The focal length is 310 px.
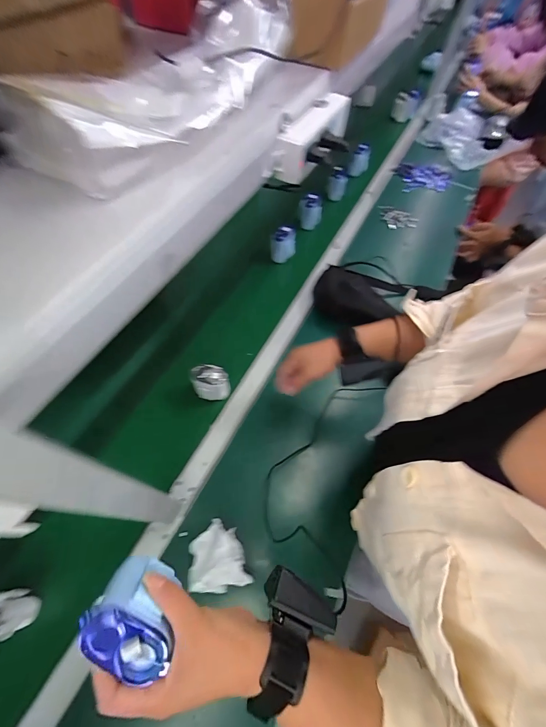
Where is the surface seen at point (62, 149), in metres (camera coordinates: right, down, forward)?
(-0.170, -0.174, 0.248)

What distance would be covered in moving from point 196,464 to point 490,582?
0.519 meters

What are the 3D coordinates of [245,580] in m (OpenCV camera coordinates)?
(-0.045, 0.356, 0.501)

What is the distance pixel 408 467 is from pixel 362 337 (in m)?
0.289

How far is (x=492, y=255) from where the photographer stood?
3.331 ft

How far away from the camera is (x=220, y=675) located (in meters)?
0.239

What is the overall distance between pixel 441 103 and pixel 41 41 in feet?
5.304

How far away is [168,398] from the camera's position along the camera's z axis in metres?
0.651

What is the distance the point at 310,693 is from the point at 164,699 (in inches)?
4.60

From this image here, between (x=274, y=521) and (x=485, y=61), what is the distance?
215.3 cm

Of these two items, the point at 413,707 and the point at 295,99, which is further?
the point at 295,99

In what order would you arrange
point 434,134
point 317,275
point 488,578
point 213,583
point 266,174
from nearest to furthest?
point 488,578
point 266,174
point 213,583
point 317,275
point 434,134

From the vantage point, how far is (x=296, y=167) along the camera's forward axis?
0.402 m

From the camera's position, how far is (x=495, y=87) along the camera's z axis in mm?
1497

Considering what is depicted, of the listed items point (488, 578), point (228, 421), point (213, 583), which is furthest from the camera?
point (228, 421)

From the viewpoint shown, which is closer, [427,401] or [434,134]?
[427,401]

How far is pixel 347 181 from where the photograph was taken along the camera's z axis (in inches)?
41.17

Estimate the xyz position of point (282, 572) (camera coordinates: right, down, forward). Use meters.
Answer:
(0.009, 0.202, 0.296)

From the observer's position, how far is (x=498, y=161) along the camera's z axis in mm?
1497

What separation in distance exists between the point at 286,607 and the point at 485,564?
0.611 ft

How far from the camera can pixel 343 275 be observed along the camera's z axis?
31.37 inches

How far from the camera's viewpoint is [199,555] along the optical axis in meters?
0.500

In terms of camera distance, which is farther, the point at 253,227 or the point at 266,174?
the point at 253,227
